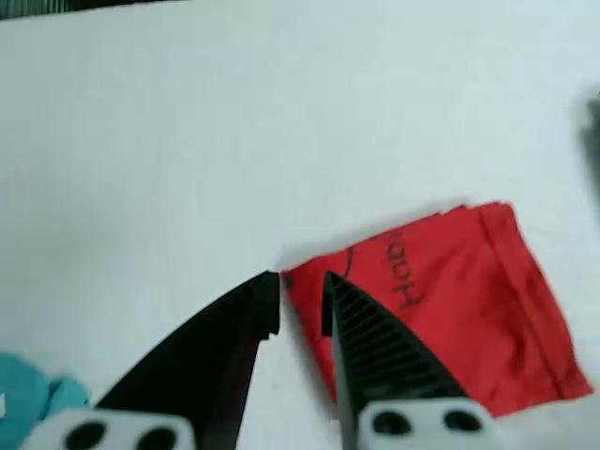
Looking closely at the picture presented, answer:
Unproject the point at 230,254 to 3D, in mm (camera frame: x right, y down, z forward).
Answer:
(-53, 23, 326)

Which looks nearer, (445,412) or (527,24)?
(445,412)

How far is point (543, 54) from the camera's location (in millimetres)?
356

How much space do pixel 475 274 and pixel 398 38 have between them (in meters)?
0.207

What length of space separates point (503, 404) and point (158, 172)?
1.010ft

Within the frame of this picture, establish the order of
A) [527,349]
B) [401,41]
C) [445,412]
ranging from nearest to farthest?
[445,412]
[527,349]
[401,41]

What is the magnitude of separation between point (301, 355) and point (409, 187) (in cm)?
15.3

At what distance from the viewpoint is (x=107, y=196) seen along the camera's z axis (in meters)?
0.338

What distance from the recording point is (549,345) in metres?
0.297

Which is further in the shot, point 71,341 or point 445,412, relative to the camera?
point 71,341

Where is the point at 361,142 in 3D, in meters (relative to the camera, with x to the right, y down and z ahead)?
(0.050, -0.067, 0.343)

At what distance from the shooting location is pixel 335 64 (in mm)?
359

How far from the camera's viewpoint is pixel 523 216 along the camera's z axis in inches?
12.81

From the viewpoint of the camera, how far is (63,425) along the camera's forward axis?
0.072 meters

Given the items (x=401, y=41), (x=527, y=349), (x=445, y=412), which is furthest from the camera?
(x=401, y=41)

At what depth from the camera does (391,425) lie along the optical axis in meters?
0.076

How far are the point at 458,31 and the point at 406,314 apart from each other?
24.4 cm

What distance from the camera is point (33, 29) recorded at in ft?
1.229

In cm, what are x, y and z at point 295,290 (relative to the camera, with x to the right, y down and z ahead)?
(-0.3, 4.6, 30.1)

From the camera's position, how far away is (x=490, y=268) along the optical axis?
31.1 centimetres

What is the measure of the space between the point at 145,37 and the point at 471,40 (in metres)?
0.279

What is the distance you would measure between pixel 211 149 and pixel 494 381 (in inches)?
10.74
